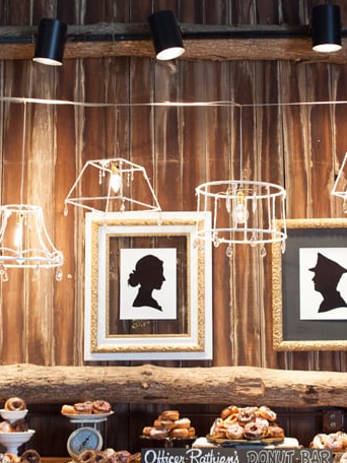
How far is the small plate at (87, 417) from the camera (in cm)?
482.8
